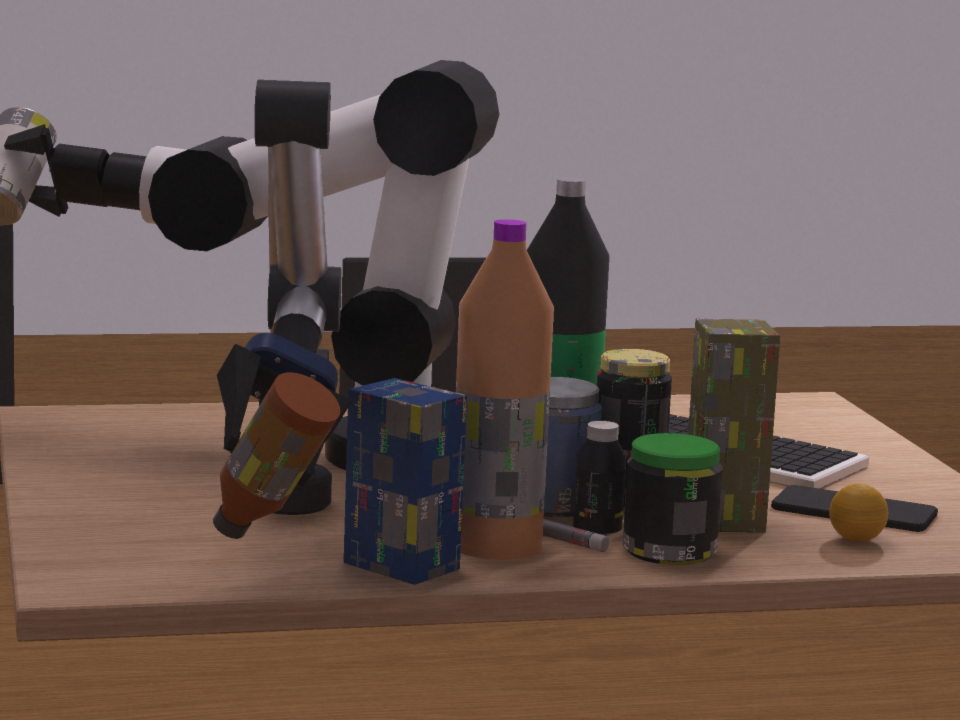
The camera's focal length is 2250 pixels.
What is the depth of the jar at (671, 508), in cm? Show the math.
Physical span ≈ 12.5 cm
Edge pixels: (668, 564), (677, 434)
Span in the image = sqrt((677 - 668)^2 + (564 - 434)^2) = 130 px
Depth = focal length * physical span / span in the image = 2250 * 12.5 / 130 = 216.3 cm
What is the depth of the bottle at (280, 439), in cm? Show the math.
Physical span ≈ 15.5 cm
Edge pixels: (223, 534), (316, 381)
Span in the image = sqrt((316 - 223)^2 + (534 - 381)^2) = 179 px
Depth = focal length * physical span / span in the image = 2250 * 15.5 / 179 = 194.8 cm
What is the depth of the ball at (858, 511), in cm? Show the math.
Physical span ≈ 5.6 cm
Edge pixels: (858, 483), (858, 541)
Span in the image = 541 - 483 = 58 px
Depth = focal length * physical span / span in the image = 2250 * 5.6 / 58 = 217.2 cm
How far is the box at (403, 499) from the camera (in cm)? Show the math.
Physical span ≈ 18.1 cm
Edge pixels: (400, 580), (408, 381)
Span in the image = sqrt((408 - 400)^2 + (580 - 381)^2) = 199 px
Depth = focal length * physical span / span in the image = 2250 * 18.1 / 199 = 204.6 cm
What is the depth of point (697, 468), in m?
2.081
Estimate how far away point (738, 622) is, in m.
4.377
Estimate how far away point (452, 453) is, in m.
2.024
